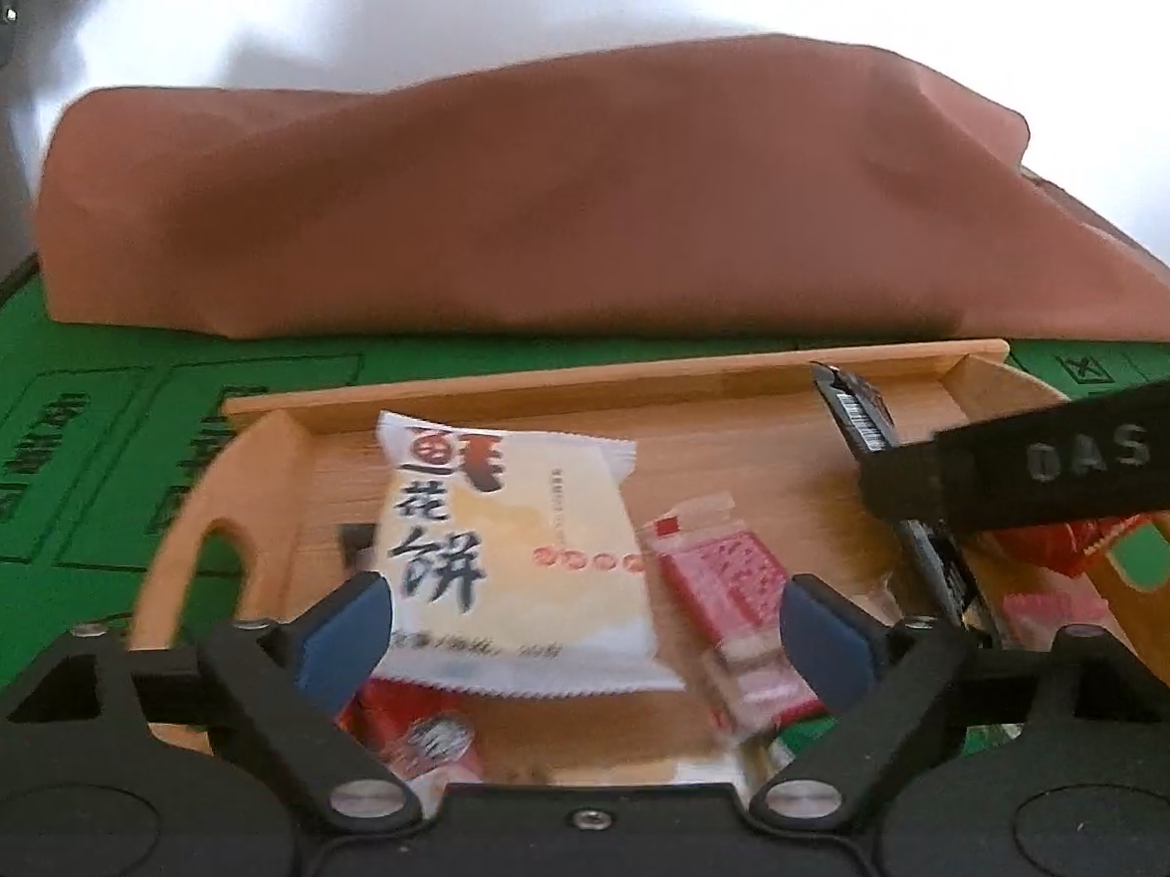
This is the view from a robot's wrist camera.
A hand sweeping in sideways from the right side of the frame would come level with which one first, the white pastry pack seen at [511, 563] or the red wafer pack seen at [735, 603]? The red wafer pack.
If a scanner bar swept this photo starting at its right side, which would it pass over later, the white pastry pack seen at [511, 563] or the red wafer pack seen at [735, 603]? The white pastry pack.
